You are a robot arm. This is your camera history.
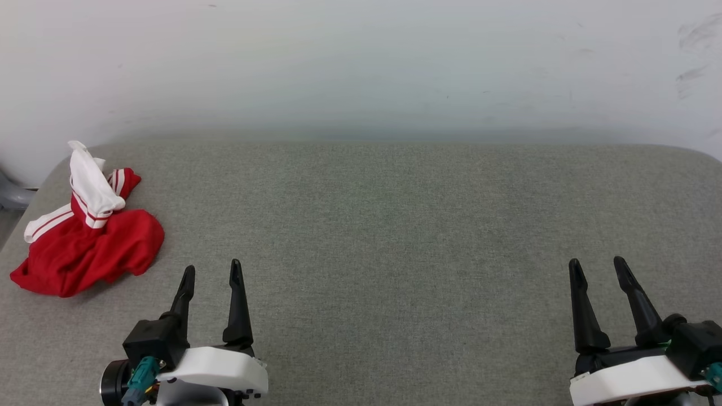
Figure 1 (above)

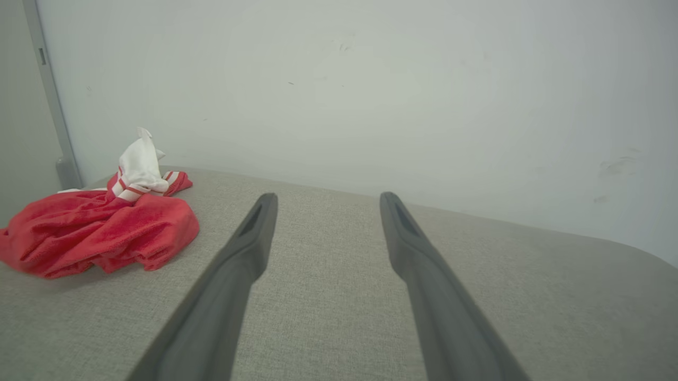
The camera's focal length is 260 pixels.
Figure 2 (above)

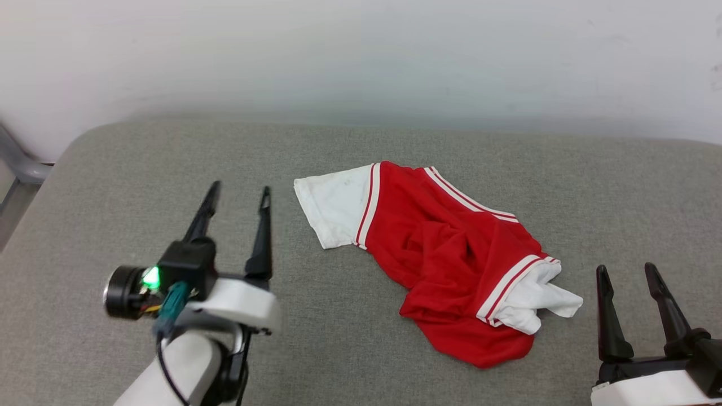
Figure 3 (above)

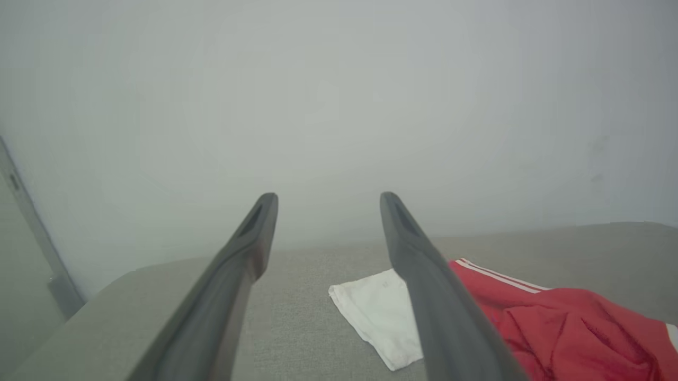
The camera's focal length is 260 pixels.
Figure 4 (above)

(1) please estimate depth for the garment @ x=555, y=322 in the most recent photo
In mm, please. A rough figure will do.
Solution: 236
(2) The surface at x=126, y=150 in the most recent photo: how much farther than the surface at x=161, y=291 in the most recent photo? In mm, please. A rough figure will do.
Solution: 178
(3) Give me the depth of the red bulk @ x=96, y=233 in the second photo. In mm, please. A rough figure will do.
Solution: 230
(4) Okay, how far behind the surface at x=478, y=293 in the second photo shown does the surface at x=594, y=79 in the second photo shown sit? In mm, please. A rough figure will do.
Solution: 242
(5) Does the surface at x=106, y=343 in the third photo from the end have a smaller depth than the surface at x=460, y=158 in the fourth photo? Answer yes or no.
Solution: yes
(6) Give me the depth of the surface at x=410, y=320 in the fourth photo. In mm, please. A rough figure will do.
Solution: 302
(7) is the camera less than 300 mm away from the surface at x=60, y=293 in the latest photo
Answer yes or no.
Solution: no
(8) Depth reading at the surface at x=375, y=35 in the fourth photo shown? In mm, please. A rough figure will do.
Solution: 522
